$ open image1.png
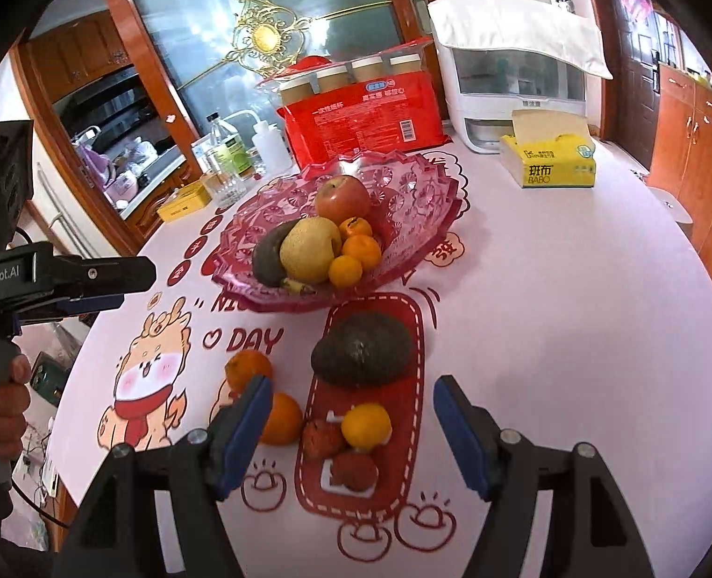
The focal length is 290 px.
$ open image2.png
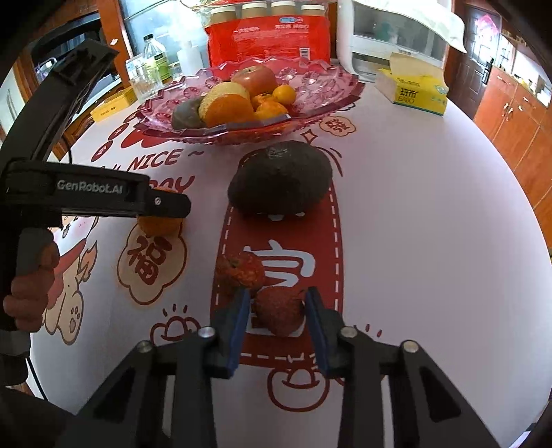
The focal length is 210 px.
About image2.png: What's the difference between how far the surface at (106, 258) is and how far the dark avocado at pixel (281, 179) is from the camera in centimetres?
About 2.9 centimeters.
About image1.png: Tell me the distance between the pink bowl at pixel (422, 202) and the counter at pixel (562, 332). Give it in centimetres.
20.1 centimeters
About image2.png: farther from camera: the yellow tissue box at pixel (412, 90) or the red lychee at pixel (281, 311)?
That would be the yellow tissue box.
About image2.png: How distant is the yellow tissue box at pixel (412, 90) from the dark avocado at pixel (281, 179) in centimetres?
About 35.6 centimeters, straight-line.
